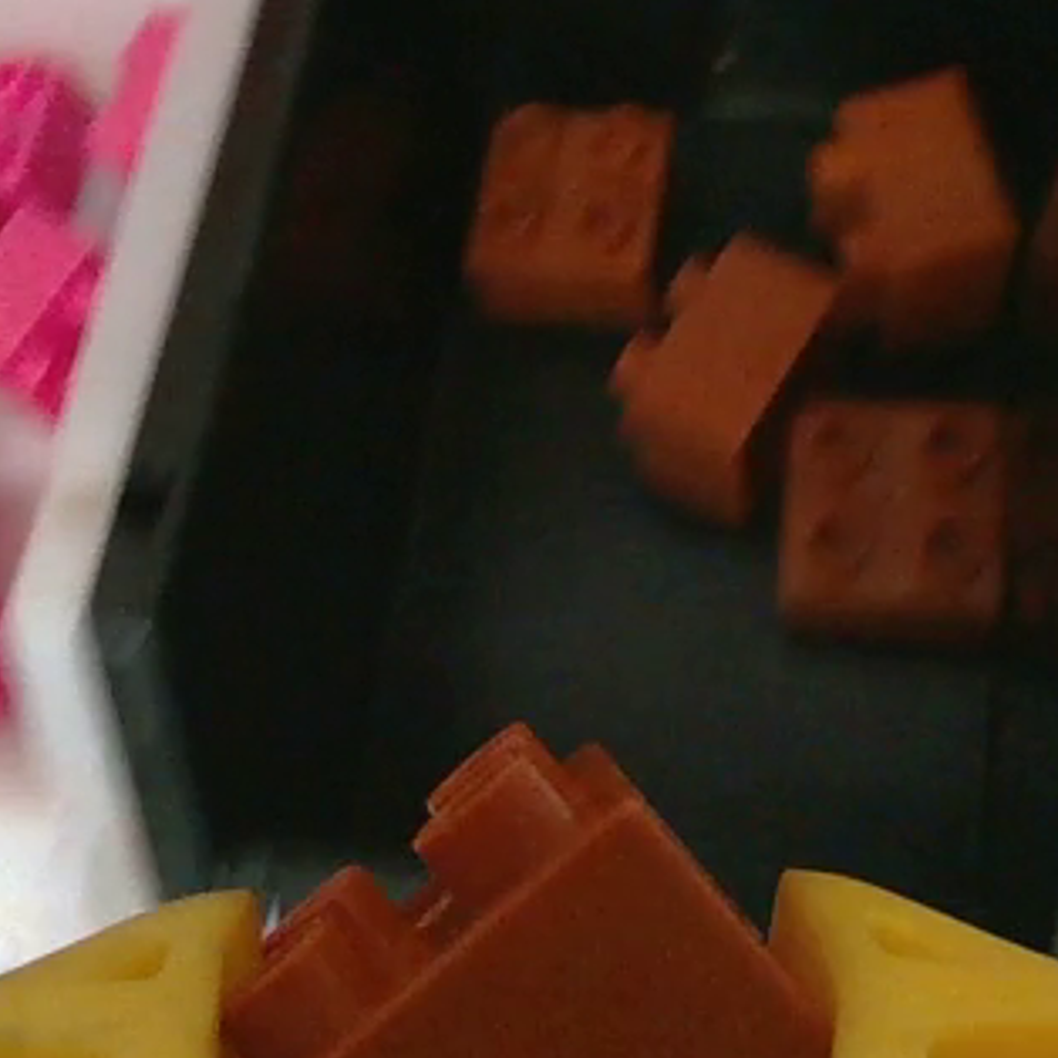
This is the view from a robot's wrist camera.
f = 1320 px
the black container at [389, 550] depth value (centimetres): 22.0
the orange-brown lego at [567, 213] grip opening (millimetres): 31
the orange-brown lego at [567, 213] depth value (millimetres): 226
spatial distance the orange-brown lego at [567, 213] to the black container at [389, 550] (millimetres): 65
